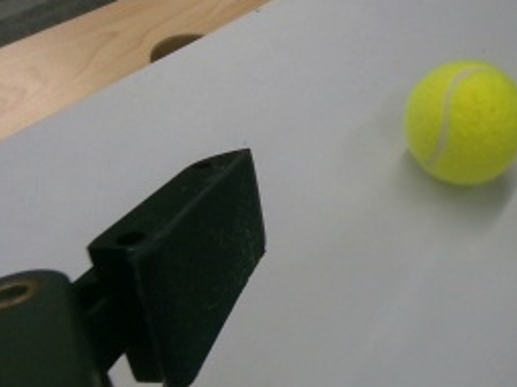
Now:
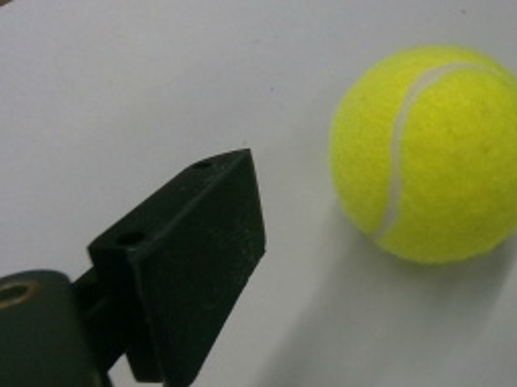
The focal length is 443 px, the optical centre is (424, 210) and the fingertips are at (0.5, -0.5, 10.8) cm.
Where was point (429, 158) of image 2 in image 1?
[464, 111]
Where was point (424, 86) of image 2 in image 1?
[462, 77]
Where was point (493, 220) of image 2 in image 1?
[496, 151]
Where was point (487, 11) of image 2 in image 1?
[499, 51]
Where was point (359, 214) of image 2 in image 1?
[422, 147]
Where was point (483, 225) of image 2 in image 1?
[491, 154]
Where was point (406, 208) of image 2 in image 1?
[450, 139]
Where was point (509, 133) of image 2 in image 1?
[506, 103]
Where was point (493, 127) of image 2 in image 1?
[497, 99]
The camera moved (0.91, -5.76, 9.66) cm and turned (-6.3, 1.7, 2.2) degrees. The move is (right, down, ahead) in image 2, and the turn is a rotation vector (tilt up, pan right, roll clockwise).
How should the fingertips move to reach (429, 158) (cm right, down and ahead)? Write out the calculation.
Match in image 1: (464, 111)
Lens distortion: small
With the camera's turn undone = (464, 111) rotated by (6.3, -1.7, -2.2) degrees = (447, 57)
Disparity in y = 57 − 158 = -101 px
Pixels from centre = 57 − 210 = -153 px
Depth = (focal length × move down − pixels from centre × move ahead) / disparity = (443 × (-5.76) − (-153) × 9.66) / (-101) = (-2551.68 − (-1477.98)) / (-101) = -1073.7 / (-101) = 10.6 cm
Right of the camera = (x − centre x) × depth / focal length = (429 − 424) × 10.6 / 443 = 0.1 cm
Down from the camera = (y − centre y) × depth / focal length = (158 − 210) × 10.6 / 443 = -1.2 cm
Offset = (right, down, depth) − fingertips = (0.1, -1.2, 10.6) − (0.5, -0.5, 10.8) = (-0.4, -0.7, -0.2) cm
Between the fingers? yes
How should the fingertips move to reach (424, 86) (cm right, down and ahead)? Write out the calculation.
Match in image 1: (462, 77)
Lens distortion: small
With the camera's turn undone = (462, 77) rotated by (6.3, -1.7, -2.2) degrees = (444, 21)
Disparity in y = 21 − 86 = -65 px
Pixels from centre = 21 − 210 = -189 px
Depth = (focal length × move down − pixels from centre × move ahead) / disparity = (443 × (-5.76) − (-189) × 9.66) / (-65) = (-2551.68 − (-1825.74)) / (-65) = -725.94 / (-65) = 11.2 cm
Right of the camera = (x − centre x) × depth / focal length = (424 − 424) × 11.2 / 443 = 0.0 cm
Down from the camera = (y − centre y) × depth / focal length = (86 − 210) × 11.2 / 443 = -3.1 cm
Offset = (right, down, depth) − fingertips = (0.0, -3.1, 11.2) − (0.5, -0.5, 10.8) = (-0.5, -2.6, 0.4) cm
Between the fingers? no
